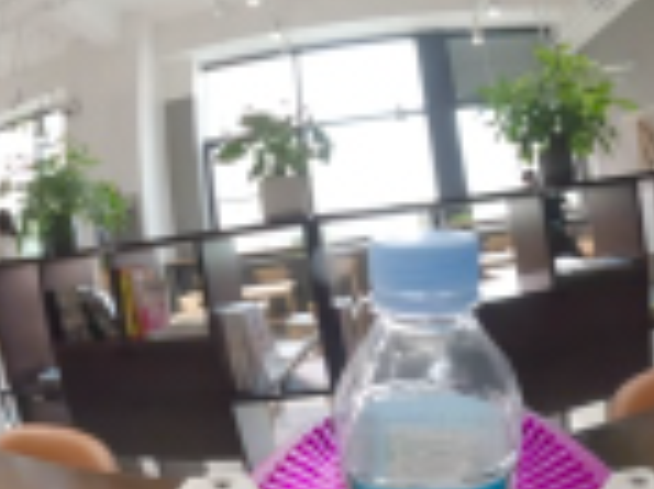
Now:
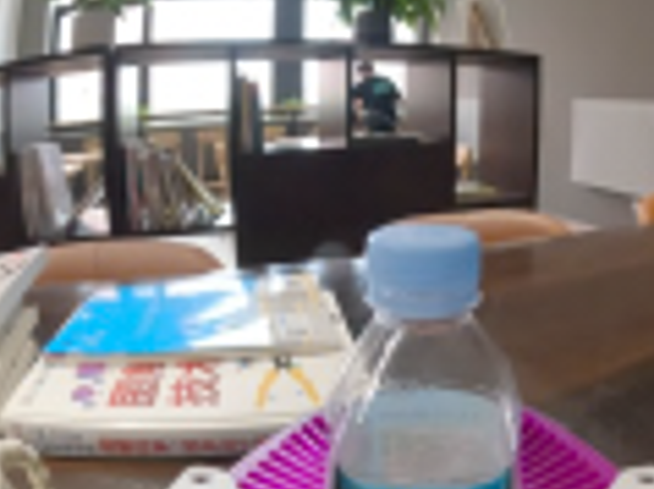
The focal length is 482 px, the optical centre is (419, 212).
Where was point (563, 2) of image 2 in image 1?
out of view
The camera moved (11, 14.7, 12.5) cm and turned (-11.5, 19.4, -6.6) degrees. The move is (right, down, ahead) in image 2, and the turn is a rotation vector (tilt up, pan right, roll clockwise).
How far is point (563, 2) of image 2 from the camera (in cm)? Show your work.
Match in image 1: out of view, so can't triangulate
Depth: about 383.8 cm
